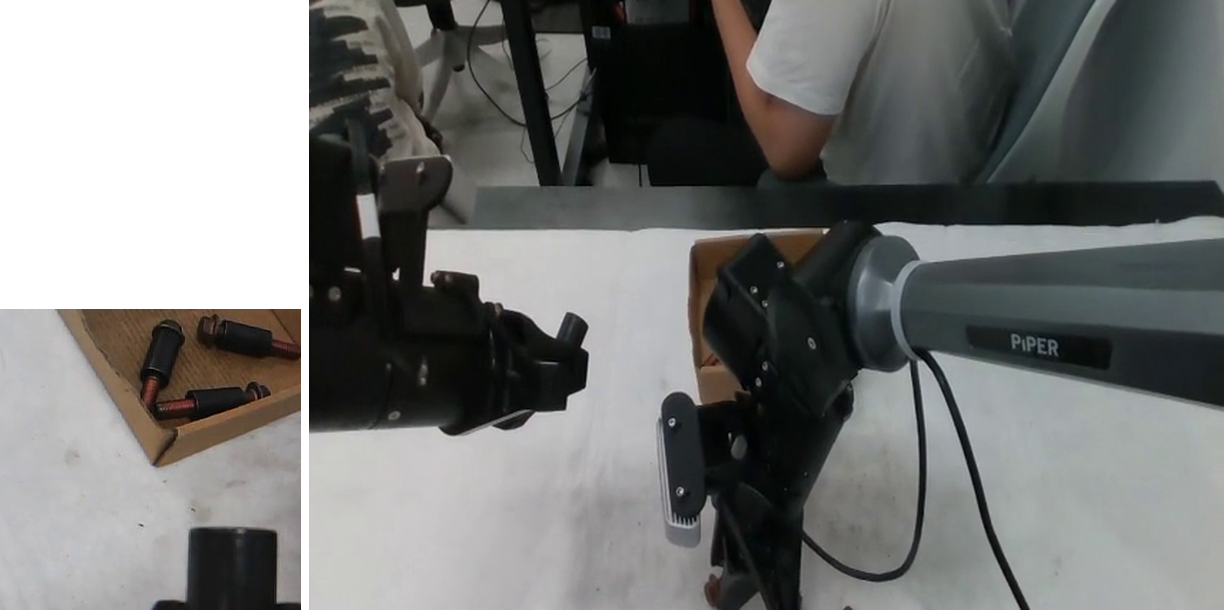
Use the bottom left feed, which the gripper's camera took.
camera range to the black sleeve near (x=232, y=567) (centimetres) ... 10
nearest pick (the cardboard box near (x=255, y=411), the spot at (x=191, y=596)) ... spot at (x=191, y=596)
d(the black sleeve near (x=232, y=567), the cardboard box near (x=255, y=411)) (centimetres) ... 23
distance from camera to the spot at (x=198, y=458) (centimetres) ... 34
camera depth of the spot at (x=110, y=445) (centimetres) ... 33
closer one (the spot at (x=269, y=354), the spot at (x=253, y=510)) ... spot at (x=253, y=510)
